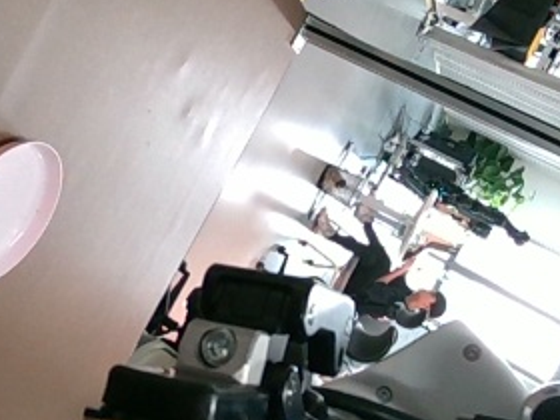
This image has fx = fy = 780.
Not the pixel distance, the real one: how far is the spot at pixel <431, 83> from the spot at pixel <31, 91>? around 83 centimetres
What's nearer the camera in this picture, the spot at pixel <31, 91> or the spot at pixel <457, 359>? the spot at pixel <457, 359>
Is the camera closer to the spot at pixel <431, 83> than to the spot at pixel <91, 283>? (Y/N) N
